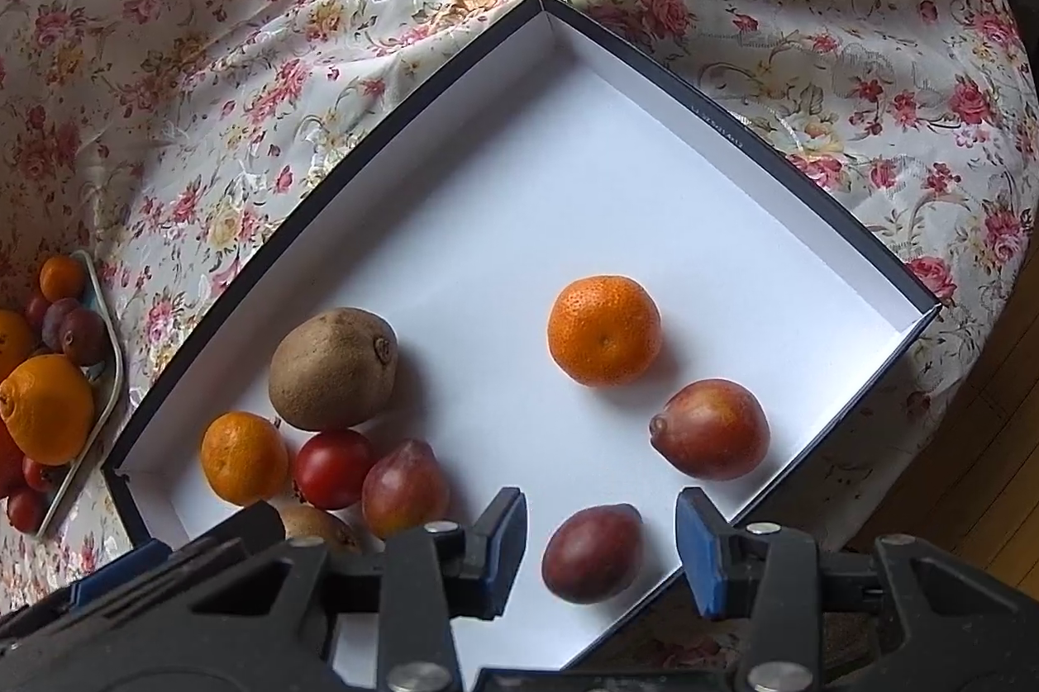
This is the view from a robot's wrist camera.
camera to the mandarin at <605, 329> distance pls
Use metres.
0.215 m, roughly.
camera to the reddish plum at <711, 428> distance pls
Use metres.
0.203 m, roughly.
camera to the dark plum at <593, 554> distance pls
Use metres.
0.194 m, roughly.
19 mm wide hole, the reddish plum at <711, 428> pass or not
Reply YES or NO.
NO
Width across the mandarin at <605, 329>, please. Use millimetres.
Somewhere near 42 mm.
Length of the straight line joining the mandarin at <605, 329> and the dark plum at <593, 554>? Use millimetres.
That's roughly 77 mm.
